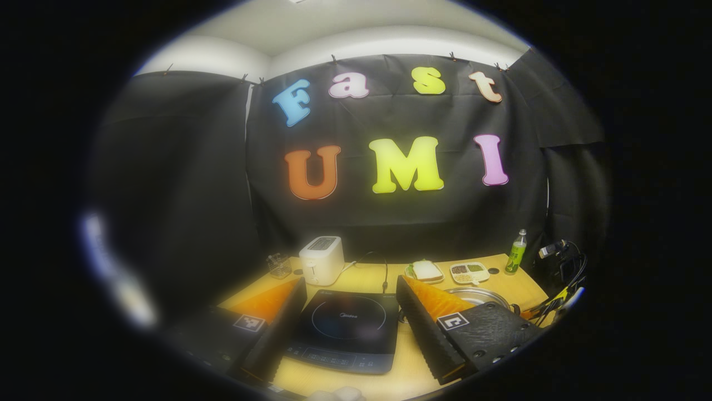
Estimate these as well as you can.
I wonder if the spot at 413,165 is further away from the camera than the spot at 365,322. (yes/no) yes
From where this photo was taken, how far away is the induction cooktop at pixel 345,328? Estimated at 0.335 m.
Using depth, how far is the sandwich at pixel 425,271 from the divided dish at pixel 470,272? Straight line: 0.189 m.
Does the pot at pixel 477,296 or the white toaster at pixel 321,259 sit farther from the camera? The white toaster lies farther out.
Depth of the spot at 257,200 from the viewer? About 0.968 m.
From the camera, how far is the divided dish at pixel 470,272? About 0.536 m from the camera.
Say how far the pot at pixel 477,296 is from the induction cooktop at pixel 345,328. Looks like 0.396 m.
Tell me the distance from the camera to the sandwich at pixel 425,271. Roughly 0.599 m.
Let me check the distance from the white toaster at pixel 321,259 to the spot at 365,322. Around 0.305 m, point to point.
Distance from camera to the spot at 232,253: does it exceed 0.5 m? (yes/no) yes
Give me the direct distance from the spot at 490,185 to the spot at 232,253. Around 1.469 m, point to point.
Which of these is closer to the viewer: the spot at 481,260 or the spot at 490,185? Should be the spot at 481,260.
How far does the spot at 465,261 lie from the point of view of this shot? Roughly 0.648 m from the viewpoint.
